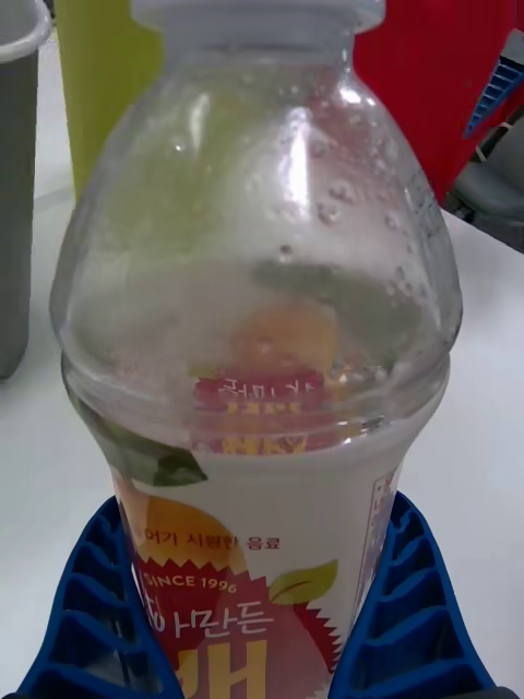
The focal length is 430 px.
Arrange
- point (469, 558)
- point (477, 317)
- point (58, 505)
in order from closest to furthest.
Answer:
1. point (58, 505)
2. point (469, 558)
3. point (477, 317)

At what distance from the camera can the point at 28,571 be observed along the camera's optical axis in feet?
0.823

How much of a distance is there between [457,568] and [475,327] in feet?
1.045

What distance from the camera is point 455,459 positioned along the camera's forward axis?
0.404 meters

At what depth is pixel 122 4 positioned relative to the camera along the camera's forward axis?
278 mm

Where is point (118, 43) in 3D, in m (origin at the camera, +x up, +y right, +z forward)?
(0.214, -0.099, 0.295)

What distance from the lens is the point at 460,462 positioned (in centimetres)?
40.4

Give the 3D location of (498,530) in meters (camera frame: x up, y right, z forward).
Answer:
(-0.154, 0.205, 0.367)

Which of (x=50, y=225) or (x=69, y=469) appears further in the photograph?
(x=50, y=225)

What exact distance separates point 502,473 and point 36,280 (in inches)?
18.71

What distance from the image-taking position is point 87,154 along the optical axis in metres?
0.375

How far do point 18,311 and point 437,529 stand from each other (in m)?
0.361

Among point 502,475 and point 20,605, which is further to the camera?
point 502,475

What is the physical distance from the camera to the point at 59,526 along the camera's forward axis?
0.889ft

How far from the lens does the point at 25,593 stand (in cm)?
24.4

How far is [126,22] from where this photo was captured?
28.5 cm

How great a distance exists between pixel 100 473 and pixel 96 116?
27.8 cm

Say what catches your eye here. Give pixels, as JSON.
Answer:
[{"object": "labelled bottle", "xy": [262, 393]}, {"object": "red panel", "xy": [437, 76]}]
